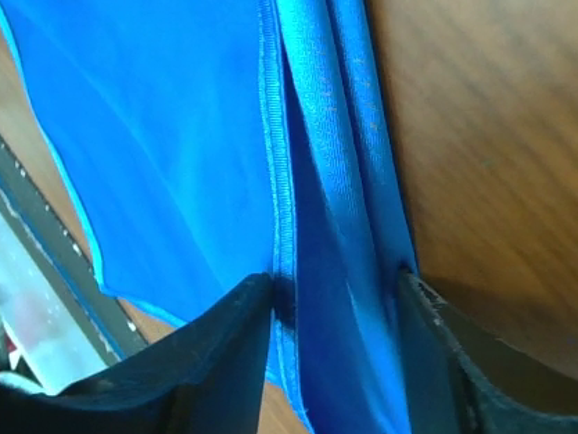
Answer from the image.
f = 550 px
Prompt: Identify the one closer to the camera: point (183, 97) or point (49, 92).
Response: point (183, 97)

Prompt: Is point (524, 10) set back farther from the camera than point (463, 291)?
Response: no

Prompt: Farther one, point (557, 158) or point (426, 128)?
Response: point (426, 128)

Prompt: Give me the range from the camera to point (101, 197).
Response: 27.6 cm

